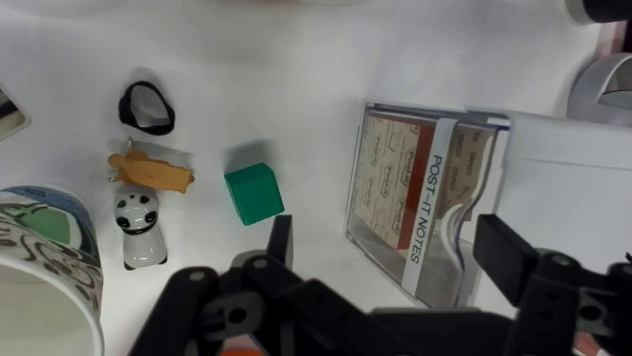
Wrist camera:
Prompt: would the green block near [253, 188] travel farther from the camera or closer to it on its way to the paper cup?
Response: closer

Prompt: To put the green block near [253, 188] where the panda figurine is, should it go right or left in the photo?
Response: left

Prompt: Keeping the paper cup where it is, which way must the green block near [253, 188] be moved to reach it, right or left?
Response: left

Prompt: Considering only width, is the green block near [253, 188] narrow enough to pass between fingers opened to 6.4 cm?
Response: Yes.

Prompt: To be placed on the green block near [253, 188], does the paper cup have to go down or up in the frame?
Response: up

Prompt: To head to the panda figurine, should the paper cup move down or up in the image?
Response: up

